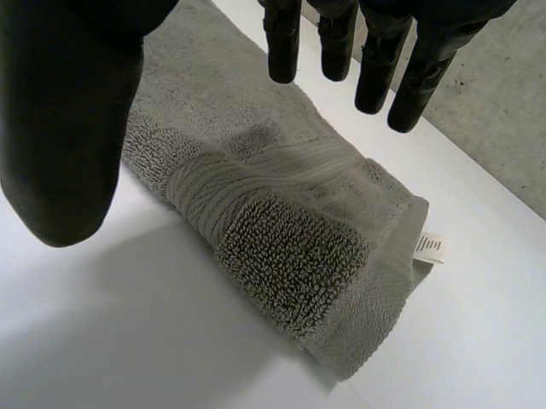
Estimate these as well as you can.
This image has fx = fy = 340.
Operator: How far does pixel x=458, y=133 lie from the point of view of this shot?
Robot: About 0.577 m.
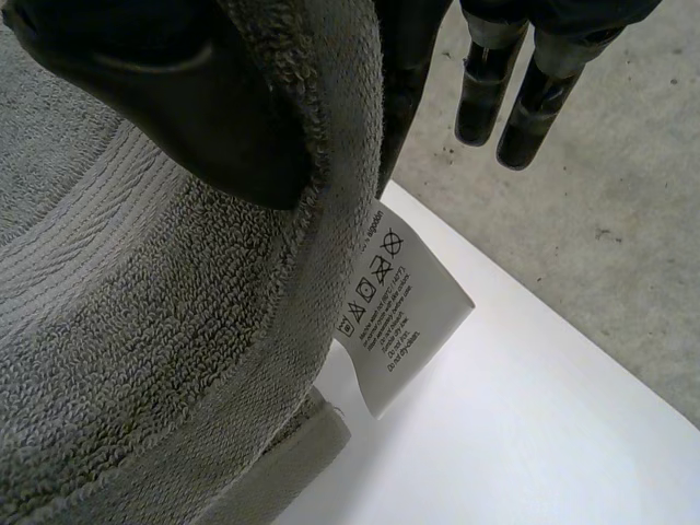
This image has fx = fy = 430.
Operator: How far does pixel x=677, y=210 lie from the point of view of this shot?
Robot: About 0.453 m.
